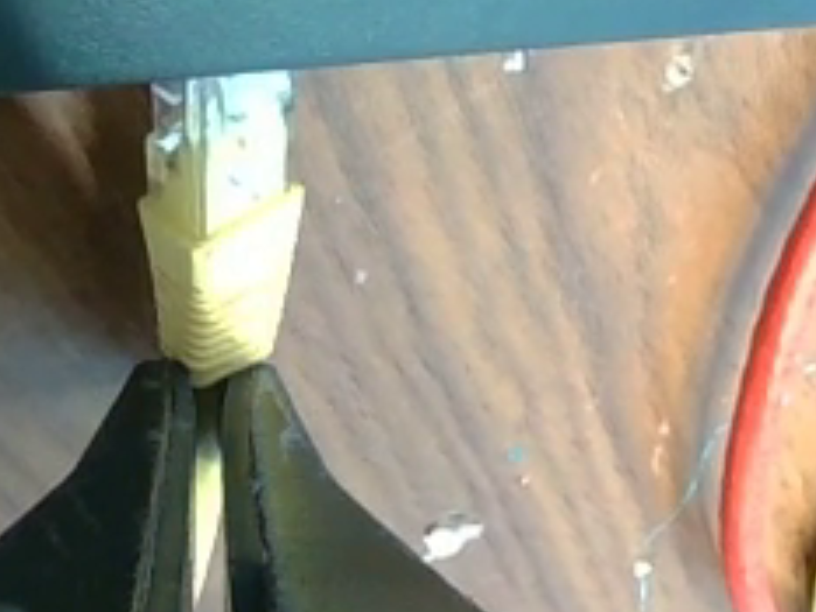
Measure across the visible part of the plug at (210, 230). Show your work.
True span ≈ 1.5 cm
Opposite edges: (144, 238), (297, 221)
Apparent span = √((297 - 144)² + (238 - 221)²) = 154 px
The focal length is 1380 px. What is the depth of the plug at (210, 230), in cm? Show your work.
Depth = focal length × true span / apparent span = 1380 × 1.5 / 154 = 13.4 cm
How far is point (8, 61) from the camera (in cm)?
9.6
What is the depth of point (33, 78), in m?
0.097
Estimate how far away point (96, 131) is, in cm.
13.5
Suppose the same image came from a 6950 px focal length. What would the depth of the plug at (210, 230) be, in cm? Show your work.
Depth = focal length × true span / apparent span = 6950 × 1.5 / 154 = 67.7 cm
